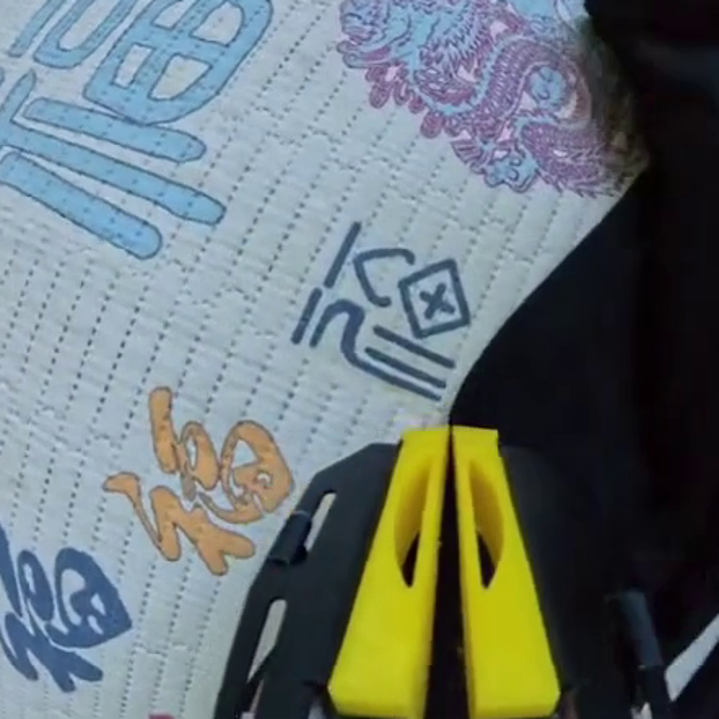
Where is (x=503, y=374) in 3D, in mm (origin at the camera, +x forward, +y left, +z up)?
(177, -57, -6)

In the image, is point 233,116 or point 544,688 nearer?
point 544,688

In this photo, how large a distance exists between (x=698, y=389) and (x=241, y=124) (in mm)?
236

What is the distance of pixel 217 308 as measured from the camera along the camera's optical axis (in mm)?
175

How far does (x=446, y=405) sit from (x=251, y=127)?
0.14 meters

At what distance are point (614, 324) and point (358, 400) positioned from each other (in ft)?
0.38

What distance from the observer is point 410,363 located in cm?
17.9

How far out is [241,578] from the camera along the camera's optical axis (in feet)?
0.55

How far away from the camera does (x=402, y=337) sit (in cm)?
17.9

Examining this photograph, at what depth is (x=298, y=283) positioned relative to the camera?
17.8cm

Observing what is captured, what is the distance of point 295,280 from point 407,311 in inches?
1.79

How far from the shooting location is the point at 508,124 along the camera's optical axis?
18.9cm

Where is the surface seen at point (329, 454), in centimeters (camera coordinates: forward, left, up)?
(17.2, 1.2, -3.6)

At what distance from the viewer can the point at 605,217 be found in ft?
0.61

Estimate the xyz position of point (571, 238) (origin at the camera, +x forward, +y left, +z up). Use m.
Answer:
(0.189, -0.094, 0.057)

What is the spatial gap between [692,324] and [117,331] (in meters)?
0.25

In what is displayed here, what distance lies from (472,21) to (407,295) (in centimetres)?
14.8

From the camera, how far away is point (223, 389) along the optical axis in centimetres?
17.5

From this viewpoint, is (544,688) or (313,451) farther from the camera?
(313,451)

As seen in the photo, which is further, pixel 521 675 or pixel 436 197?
pixel 436 197

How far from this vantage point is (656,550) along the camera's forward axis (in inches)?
7.20
